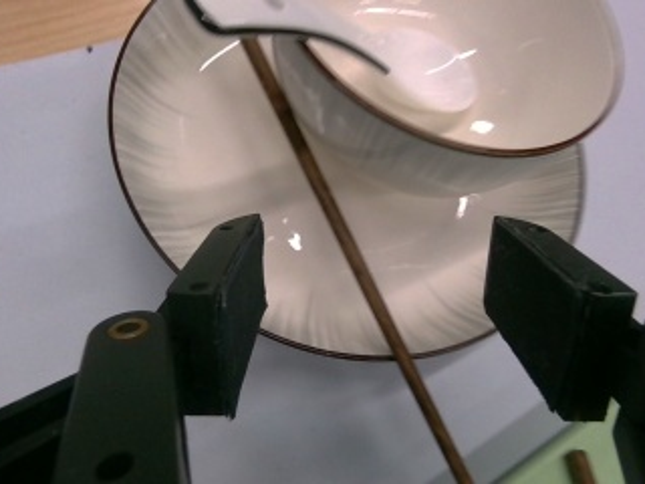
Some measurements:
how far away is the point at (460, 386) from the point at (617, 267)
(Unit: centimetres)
10.1 cm
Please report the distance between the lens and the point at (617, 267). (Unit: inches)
7.9 in
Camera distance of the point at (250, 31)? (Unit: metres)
0.100 m
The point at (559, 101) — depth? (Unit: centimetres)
15.0 cm
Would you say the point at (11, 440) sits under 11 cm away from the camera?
Yep
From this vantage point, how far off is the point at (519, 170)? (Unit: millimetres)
131 mm
